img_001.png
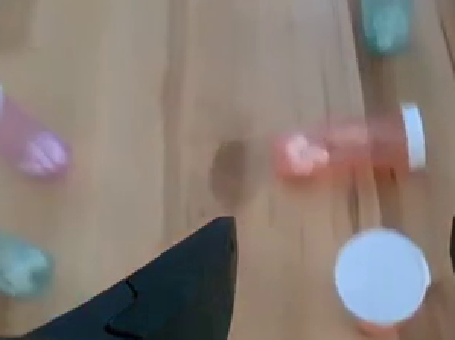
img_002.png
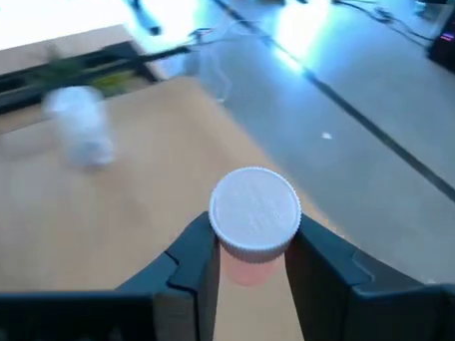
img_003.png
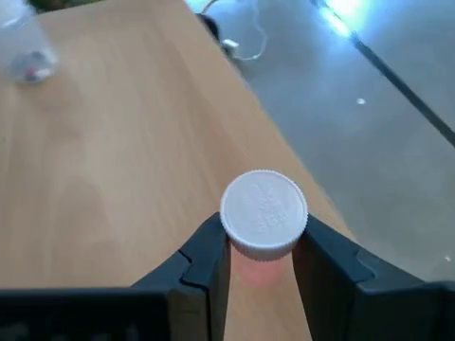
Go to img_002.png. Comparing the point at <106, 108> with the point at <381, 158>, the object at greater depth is the point at <381, 158>.
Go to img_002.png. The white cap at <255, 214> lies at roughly 4 inches from the camera.
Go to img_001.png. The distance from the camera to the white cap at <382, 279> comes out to 5 inches.
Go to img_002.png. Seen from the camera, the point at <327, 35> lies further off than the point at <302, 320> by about 93 inches.
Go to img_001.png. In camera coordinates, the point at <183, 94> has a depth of 10 inches.
